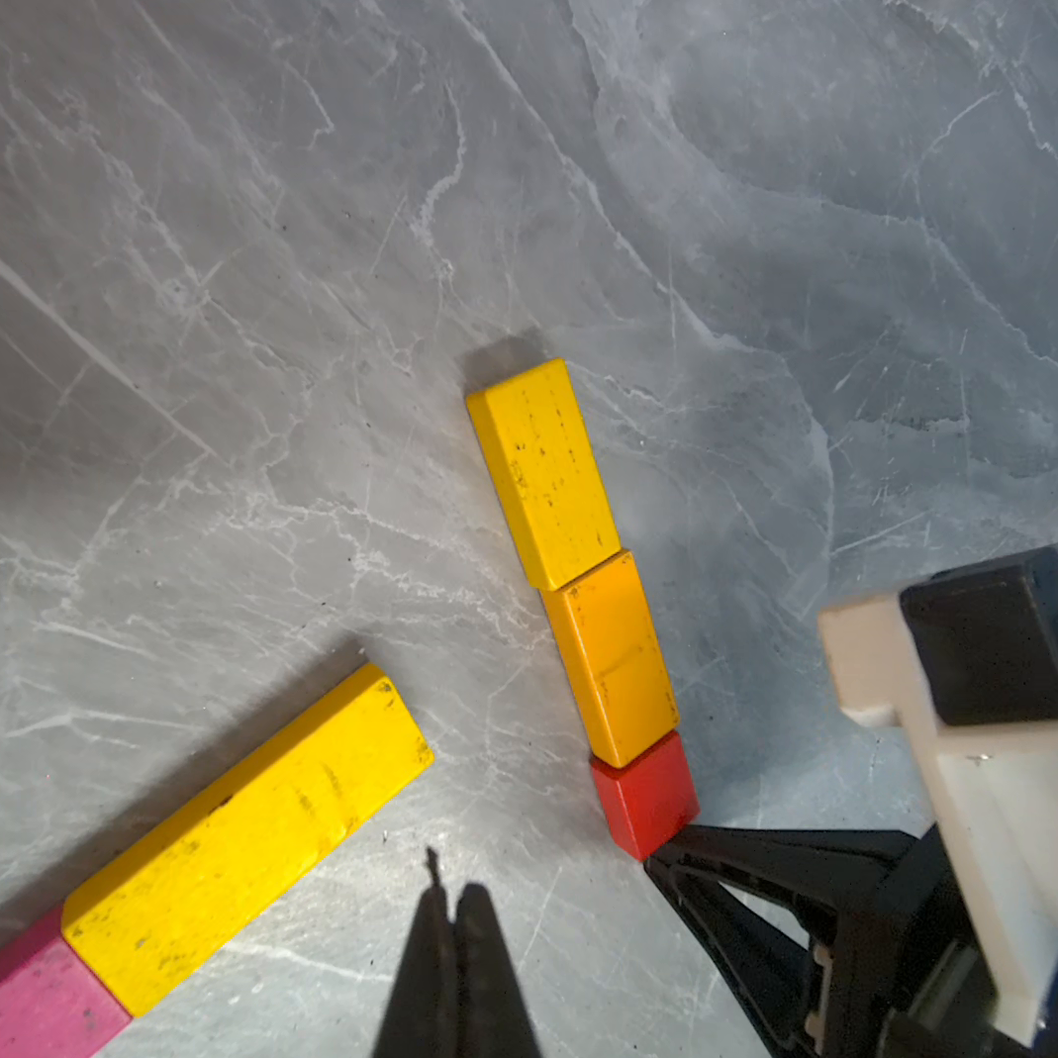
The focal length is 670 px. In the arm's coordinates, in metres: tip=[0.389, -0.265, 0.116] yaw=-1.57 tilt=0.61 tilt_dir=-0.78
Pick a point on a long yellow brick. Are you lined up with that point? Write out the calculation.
Long yellow brick: pixel (250, 845)
Going straight down, the gripper lands at: (313, 740)
Offset right in the image ≈ -0.016 m
Offset up in the image ≈ -0.023 m
Image right, in the arm's axes = (cos(yaw), sin(yaw)) = (cos(-1.57), sin(-1.57)) = (0.001, -1.000)
Image up, in the arm's axes = (-sin(yaw), cos(yaw)) = (1.000, 0.001)
Move = offset right × image right + offset up × image up = -0.016 × (0.001, -1.000) + (-0.023) × (1.000, 0.001) = (-0.023, 0.016) m
Goal = tip + move = (0.389, -0.265) + (-0.023, 0.016) = (0.366, -0.249) m
Distance to move = √((-0.023)² + 0.016²) = 0.028 m
Lined up (within 0.02 m)? 0.028 ≥ 0.02, so no
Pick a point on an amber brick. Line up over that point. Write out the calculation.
Amber brick: pixel (620, 660)
Going straight down, the gripper lands at: (313, 740)
Offset right in the image ≈ 0.098 m
Offset up in the image ≈ 0.011 m
Image right, in the arm's axes = (cos(yaw), sin(yaw)) = (cos(-1.57), sin(-1.57)) = (0.001, -1.000)
Image up, in the arm's axes = (-sin(yaw), cos(yaw)) = (1.000, 0.001)
Move = offset right × image right + offset up × image up = 0.098 × (0.001, -1.000) + 0.011 × (1.000, 0.001) = (0.011, -0.098) m
Goal = tip + move = (0.389, -0.265) + (0.011, -0.098) = (0.400, -0.363) m
Distance to move = √(0.011² + (-0.098)²) = 0.099 m
Lined up before moving (within 0.02 m)? 0.099 ≥ 0.02, so no
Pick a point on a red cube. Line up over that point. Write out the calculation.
Red cube: pixel (646, 804)
Going straight down, the gripper lands at: (313, 740)
Offset right in the image ≈ 0.112 m
Offset up in the image ≈ -0.037 m
Image right, in the arm's axes = (cos(yaw), sin(yaw)) = (cos(-1.57), sin(-1.57)) = (0.001, -1.000)
Image up, in the arm's axes = (-sin(yaw), cos(yaw)) = (1.000, 0.001)
Move = offset right × image right + offset up × image up = 0.112 × (0.001, -1.000) + (-0.037) × (1.000, 0.001) = (-0.037, -0.112) m
Goal = tip + move = (0.389, -0.265) + (-0.037, -0.112) = (0.352, -0.377) m
Distance to move = √((-0.037)² + (-0.112)²) = 0.118 m
Lined up before moving (within 0.02 m)? 0.118 ≥ 0.02, so no
